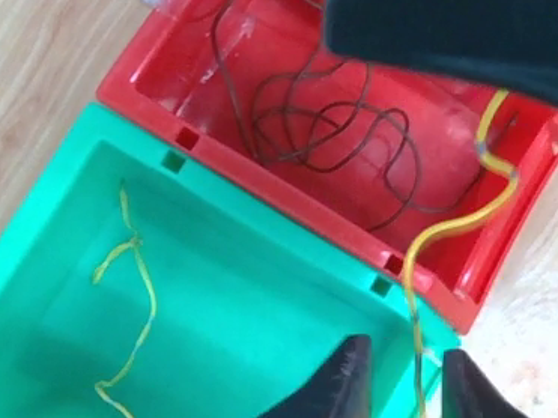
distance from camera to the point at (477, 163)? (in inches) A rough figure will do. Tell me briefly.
From the lens, the point at (477, 163) is about 13 in away.
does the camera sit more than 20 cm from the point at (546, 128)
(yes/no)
yes
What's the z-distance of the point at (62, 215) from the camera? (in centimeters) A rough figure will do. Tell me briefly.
Seen from the camera, the point at (62, 215) lies at a depth of 25 cm.
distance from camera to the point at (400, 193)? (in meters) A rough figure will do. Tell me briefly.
The range from the camera to the point at (400, 193) is 0.33 m.
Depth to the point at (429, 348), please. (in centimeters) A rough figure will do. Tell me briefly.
Measured from the camera, the point at (429, 348) is 28 cm away.
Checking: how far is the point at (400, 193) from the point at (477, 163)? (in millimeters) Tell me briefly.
As the crow flies, the point at (400, 193) to the point at (477, 163) is 45 mm.
